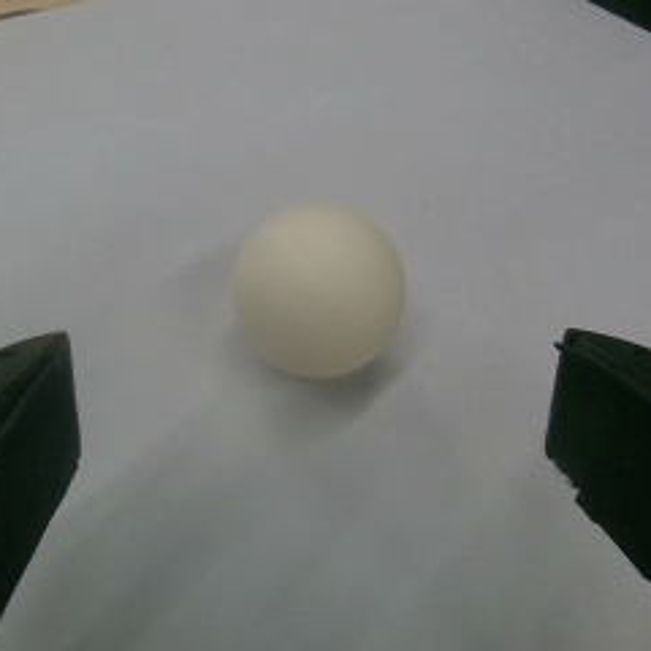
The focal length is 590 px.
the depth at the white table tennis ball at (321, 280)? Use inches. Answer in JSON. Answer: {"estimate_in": 5}
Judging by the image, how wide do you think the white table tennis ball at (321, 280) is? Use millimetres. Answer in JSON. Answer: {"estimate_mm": 37}
